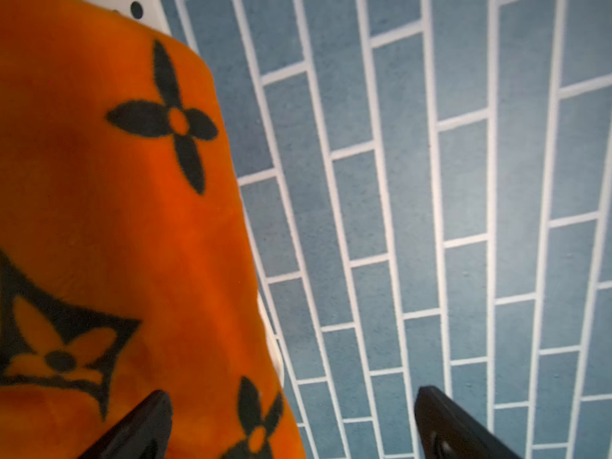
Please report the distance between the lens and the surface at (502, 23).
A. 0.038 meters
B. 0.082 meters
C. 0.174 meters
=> C.
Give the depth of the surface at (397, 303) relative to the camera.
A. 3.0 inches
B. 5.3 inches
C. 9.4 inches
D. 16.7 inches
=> C.
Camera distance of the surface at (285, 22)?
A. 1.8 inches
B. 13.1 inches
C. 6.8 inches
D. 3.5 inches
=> C.
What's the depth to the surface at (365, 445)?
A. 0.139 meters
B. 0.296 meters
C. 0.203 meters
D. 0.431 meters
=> B.
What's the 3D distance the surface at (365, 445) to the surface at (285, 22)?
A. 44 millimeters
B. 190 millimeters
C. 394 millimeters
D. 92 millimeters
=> C.
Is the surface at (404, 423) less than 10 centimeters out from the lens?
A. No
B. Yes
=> A.
